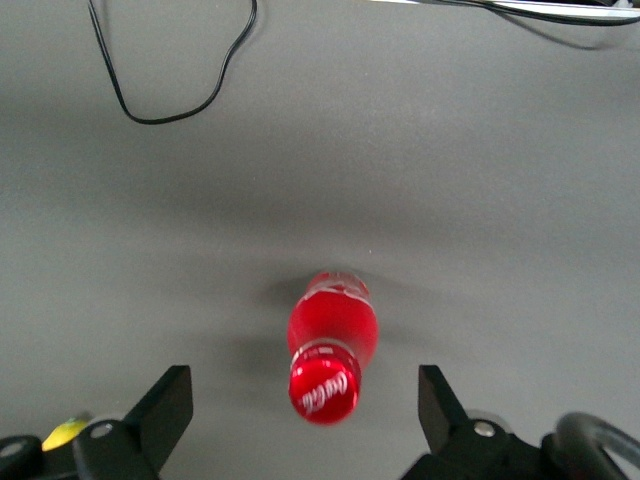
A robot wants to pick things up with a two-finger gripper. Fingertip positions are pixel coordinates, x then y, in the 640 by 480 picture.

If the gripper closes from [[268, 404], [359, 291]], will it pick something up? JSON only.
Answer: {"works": true}

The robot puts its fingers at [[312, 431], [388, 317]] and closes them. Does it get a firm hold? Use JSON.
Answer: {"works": true}

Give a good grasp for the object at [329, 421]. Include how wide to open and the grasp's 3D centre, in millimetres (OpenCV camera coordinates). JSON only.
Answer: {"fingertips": [[273, 338], [386, 353]], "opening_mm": 49, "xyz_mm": [2, 46, 167]}

